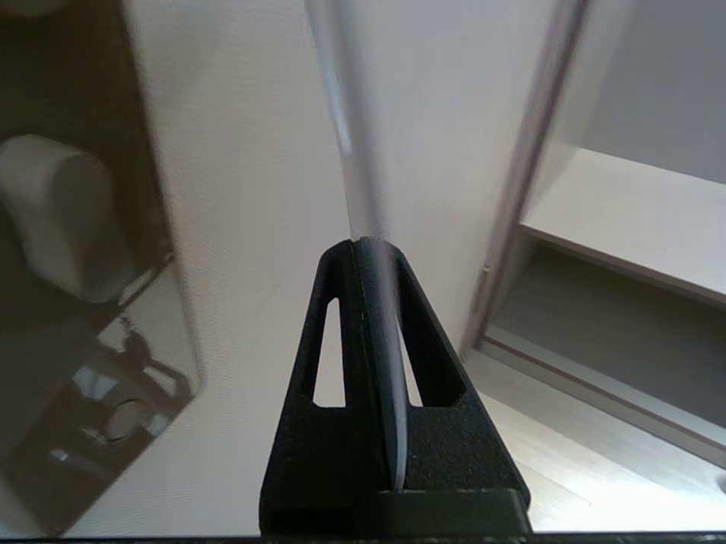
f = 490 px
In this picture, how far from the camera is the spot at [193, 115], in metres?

0.196

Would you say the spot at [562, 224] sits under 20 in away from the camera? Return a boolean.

false

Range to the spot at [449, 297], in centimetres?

81.9

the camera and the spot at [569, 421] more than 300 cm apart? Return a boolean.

false

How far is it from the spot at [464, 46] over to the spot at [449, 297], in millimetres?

430

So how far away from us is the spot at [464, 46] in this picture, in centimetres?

47.5

